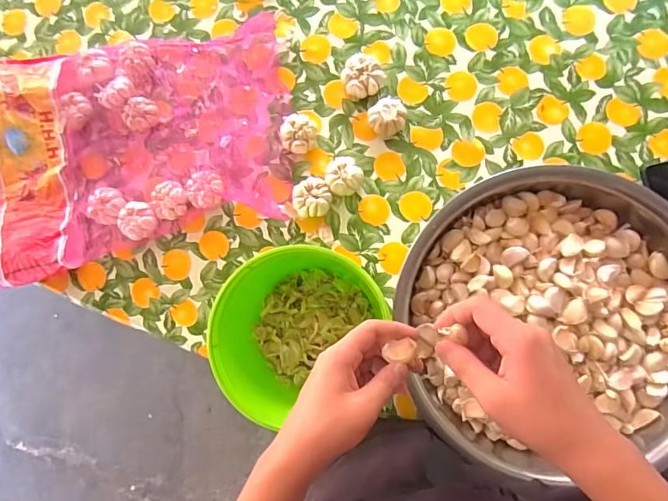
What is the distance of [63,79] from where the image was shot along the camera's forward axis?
72.1 centimetres

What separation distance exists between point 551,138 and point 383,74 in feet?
0.881

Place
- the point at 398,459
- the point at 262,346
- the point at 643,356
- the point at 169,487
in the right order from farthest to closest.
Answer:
the point at 169,487 > the point at 262,346 > the point at 643,356 > the point at 398,459

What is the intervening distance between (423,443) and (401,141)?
1.412 feet

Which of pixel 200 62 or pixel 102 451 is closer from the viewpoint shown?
pixel 200 62

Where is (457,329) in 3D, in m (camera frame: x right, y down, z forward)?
(0.104, 0.067, 0.382)

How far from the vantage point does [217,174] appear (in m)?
0.702

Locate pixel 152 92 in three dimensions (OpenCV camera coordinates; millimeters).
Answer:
(-293, -256, 730)

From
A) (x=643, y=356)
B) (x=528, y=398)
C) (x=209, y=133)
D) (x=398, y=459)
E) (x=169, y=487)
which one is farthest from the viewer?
(x=169, y=487)

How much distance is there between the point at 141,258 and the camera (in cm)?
71.5

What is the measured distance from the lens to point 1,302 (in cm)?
148.5

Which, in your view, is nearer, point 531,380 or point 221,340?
point 531,380

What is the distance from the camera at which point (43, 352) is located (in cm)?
146.2

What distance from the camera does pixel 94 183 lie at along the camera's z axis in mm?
739

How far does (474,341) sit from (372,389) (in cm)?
10.1

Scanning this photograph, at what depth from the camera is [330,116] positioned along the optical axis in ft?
2.341

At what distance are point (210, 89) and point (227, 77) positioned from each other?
1.31 inches

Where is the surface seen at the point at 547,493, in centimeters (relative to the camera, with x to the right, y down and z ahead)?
(21.1, 24.1, 45.1)

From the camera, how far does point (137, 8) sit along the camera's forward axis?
0.766 meters

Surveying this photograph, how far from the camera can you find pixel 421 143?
69.4 centimetres

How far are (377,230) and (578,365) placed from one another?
0.316 meters

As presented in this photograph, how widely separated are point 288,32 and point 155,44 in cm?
22.1

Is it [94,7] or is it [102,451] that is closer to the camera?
[94,7]
